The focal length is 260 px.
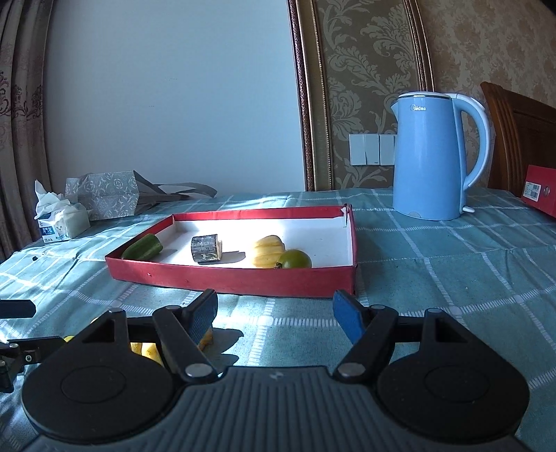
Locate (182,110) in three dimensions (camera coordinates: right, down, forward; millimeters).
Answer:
(-309, -401, 763)

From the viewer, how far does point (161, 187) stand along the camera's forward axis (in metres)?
0.685

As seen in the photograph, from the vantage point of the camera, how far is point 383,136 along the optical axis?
2.138ft

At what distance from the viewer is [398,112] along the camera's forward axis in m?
0.425

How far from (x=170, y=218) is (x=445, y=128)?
1.705 feet

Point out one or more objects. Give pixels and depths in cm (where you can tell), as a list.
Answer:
- blue kettle (431, 156): 38.3 cm
- yellow fruit (205, 339)
- tissue pack (61, 223): 47.3 cm
- patterned bag (104, 195): 58.7 cm
- flat red box (540, 190)
- red tray (243, 282): 25.0 cm

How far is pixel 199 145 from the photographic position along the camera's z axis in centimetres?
79.0

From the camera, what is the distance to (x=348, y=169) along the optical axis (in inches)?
27.63

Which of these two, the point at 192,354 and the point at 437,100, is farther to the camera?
the point at 437,100

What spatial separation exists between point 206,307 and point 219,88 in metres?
0.787

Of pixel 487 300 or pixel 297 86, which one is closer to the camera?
pixel 487 300

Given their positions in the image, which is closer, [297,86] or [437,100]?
[437,100]

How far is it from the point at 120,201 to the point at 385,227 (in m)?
0.613

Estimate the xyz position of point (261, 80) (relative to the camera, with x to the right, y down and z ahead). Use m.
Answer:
(-0.041, -0.449, 0.684)

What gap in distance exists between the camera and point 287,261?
26.1 cm

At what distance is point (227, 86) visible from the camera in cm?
70.9

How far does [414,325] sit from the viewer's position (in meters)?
0.082

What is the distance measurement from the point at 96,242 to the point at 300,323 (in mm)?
467
